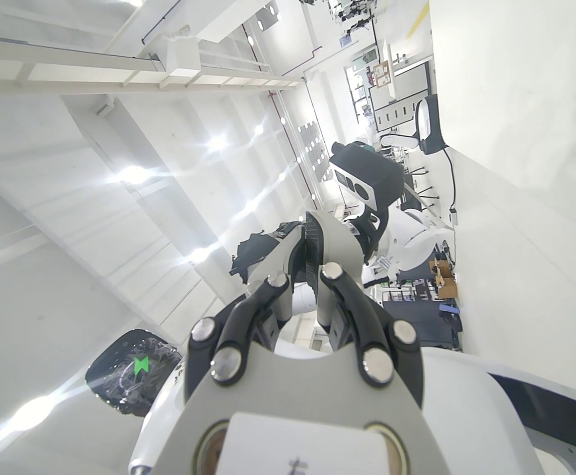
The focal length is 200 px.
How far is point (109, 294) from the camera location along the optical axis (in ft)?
13.317

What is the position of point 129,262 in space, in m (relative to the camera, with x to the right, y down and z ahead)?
(-3.702, 0.859, 4.215)

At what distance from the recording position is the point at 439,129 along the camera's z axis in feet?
7.604

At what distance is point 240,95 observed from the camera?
6470 millimetres

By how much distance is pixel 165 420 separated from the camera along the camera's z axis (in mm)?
342

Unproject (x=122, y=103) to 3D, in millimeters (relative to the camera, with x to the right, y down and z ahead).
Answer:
(-3752, -2435, 4107)

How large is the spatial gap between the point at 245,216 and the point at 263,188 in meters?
1.245

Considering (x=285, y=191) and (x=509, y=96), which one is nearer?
(x=509, y=96)

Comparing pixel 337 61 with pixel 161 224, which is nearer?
pixel 161 224

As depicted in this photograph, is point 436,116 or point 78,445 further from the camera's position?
point 78,445

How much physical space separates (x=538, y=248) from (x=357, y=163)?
74.26 inches

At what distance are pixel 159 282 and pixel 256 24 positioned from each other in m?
7.924

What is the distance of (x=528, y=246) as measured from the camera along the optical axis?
142.1 cm

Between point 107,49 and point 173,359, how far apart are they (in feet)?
20.632

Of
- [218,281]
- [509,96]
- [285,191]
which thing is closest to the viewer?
[509,96]

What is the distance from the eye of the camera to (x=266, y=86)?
22.656ft

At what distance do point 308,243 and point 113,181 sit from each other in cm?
573.9

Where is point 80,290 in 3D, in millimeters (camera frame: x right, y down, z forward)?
(-4161, 1273, 3711)

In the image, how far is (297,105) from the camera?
24.176 ft

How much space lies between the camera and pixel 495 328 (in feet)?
7.387

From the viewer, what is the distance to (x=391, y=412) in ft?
0.173

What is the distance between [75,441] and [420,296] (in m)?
6.535

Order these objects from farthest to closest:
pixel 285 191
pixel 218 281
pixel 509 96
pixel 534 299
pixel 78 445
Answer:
1. pixel 285 191
2. pixel 218 281
3. pixel 78 445
4. pixel 534 299
5. pixel 509 96
